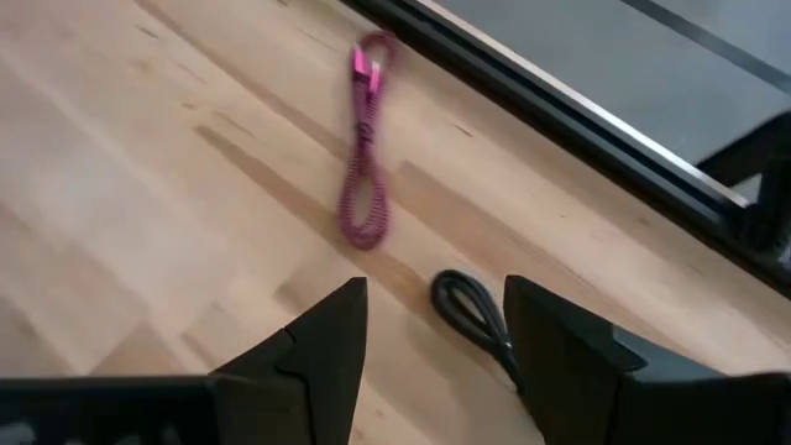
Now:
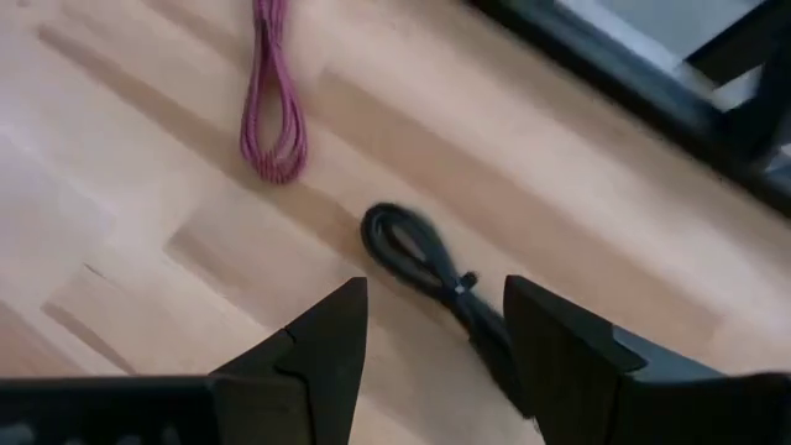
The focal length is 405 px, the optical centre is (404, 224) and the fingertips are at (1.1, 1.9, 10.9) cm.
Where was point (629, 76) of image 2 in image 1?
[653, 178]
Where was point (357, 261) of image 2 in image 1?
[424, 316]
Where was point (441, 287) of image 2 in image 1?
[495, 343]
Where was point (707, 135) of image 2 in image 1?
[721, 229]
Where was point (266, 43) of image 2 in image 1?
[361, 139]
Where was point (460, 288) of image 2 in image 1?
[509, 343]
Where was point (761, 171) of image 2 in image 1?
[773, 260]
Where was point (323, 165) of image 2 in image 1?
[400, 237]
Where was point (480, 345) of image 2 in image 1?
[522, 393]
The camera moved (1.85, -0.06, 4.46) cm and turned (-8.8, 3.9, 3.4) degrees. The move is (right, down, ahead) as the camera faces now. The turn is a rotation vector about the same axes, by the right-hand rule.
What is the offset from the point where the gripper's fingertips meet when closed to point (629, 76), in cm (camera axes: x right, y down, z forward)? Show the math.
Same point in image 1: (653, 178)
Lens distortion: small
With the camera's turn undone = (653, 178) rotated by (8.8, -3.9, -3.4) degrees = (619, 102)
Parallax in y = 102 − 76 = 26 px
Pixels from centre = 102 − 224 = -122 px
Depth = (focal length × move down − pixels from centre × move ahead) / parallax = (405 × (-0.06) − (-122) × 4.46) / 26 = (-24.3 − (-544.12)) / 26 = 519.82 / 26 = 20.0 cm
Right of the camera = (x − centre x) × depth / focal length = (629 − 404) × 20.0 / 405 = 11.1 cm
Down from the camera = (y − centre y) × depth / focal length = (76 − 224) × 20.0 / 405 = -7.3 cm
From the fingertips = (right, down, depth) − fingertips = (11.1, -7.3, 20.0) − (1.1, 1.9, 10.9) = (10.0, -9.2, 9.1) cm
Is that point where the fingertips would close? no
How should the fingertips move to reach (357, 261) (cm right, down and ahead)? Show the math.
Same point in image 1: (424, 316)
Lens distortion: small
With the camera's turn undone = (424, 316) rotated by (8.8, -3.9, -3.4) degrees = (400, 252)
Parallax in x = 400 − 357 = 43 px
Pixels from centre = 400 − 404 = -4 px
Depth = (focal length × move right − pixels from centre × move ahead) / parallax = (405 × 1.85 − (-4) × 4.46) / 43 = (749.25 − (-17.84)) / 43 = 767.09 / 43 = 17.8 cm
Right of the camera = (x − centre x) × depth / focal length = (357 − 404) × 17.8 / 405 = -2.1 cm
Down from the camera = (y − centre y) × depth / focal length = (261 − 224) × 17.8 / 405 = 1.6 cm
From the fingertips = (right, down, depth) − fingertips = (-2.1, 1.6, 17.8) − (1.1, 1.9, 10.9) = (-3.2, -0.3, 6.9) cm
Is that point where the fingertips would close? no
